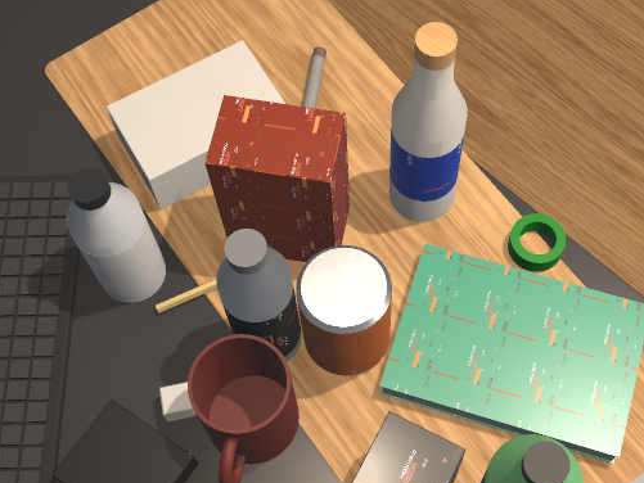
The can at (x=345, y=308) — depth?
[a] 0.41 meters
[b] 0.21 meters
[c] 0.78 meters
[c]
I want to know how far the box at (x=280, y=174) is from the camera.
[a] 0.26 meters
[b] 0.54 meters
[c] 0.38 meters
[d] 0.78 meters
[d]
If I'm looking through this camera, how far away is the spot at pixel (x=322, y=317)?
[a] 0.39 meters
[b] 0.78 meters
[b]
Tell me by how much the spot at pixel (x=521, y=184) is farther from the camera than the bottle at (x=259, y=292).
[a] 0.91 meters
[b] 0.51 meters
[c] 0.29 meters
[a]
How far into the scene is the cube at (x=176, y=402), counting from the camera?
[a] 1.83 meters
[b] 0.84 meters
[b]
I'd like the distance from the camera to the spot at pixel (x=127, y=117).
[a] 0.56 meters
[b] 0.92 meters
[b]
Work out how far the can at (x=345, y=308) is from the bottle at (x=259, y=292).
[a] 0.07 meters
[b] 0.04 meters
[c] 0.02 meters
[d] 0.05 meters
[a]
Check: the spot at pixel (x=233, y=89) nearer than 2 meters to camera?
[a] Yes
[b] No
[a]
